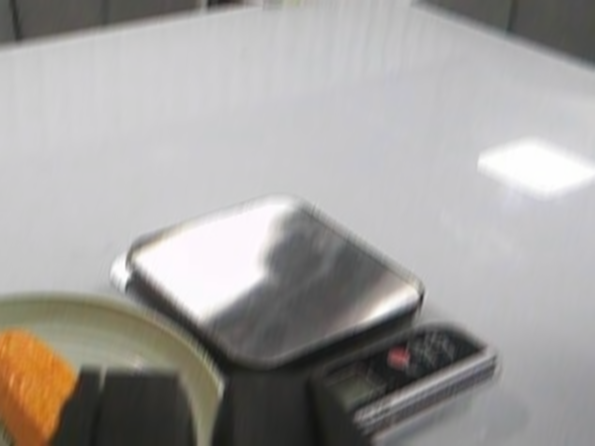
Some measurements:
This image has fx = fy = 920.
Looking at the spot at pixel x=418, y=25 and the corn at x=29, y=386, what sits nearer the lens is the corn at x=29, y=386.
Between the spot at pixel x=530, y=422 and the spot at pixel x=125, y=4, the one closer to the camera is the spot at pixel x=530, y=422.
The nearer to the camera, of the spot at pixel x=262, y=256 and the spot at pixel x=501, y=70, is the spot at pixel x=262, y=256.
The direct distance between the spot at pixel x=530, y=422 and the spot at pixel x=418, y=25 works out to 66.6 cm.
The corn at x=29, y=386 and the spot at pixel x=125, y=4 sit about 92.2 cm from each other.
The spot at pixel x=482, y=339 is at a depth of 57.6 cm.
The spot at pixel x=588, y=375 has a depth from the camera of 55.9 cm.
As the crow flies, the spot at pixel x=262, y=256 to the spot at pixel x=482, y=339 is 14.3 cm.
